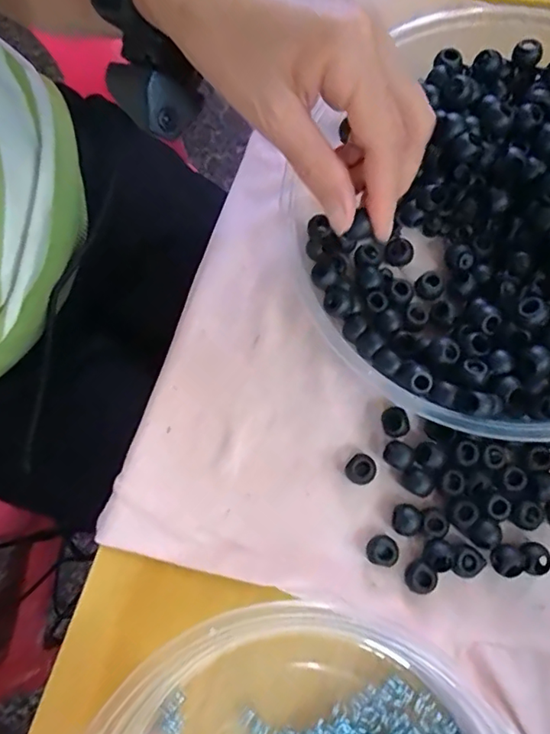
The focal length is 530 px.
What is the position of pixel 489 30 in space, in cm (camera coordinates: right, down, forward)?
(12.0, -18.8, 30.0)

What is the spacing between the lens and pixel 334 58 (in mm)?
213

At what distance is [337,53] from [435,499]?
210 millimetres

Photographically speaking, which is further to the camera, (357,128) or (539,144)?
(539,144)

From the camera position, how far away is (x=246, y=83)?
0.231 metres

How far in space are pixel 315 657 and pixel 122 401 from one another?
0.827ft

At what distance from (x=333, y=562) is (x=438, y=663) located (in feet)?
0.218

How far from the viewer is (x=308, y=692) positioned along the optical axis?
0.261 meters

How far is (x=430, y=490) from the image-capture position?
0.273 m

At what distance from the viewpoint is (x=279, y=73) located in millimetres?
223

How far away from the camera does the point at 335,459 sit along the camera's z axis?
0.283 metres

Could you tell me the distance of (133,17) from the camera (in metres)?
0.261

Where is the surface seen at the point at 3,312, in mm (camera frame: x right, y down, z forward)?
(-184, -37, 361)

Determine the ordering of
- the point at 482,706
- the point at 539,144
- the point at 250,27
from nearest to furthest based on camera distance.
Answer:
the point at 250,27 < the point at 482,706 < the point at 539,144

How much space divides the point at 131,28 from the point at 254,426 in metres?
0.214

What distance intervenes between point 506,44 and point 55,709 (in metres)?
0.418

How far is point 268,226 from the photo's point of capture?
1.021ft

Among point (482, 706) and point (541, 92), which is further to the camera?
point (541, 92)

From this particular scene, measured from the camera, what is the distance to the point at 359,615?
0.263m

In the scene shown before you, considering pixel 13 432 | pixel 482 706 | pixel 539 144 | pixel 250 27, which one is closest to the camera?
pixel 250 27

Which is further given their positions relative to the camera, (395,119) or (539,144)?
(539,144)

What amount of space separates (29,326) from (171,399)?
190 mm

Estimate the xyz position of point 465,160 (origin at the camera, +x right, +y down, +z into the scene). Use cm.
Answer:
(10.4, -11.3, 29.1)
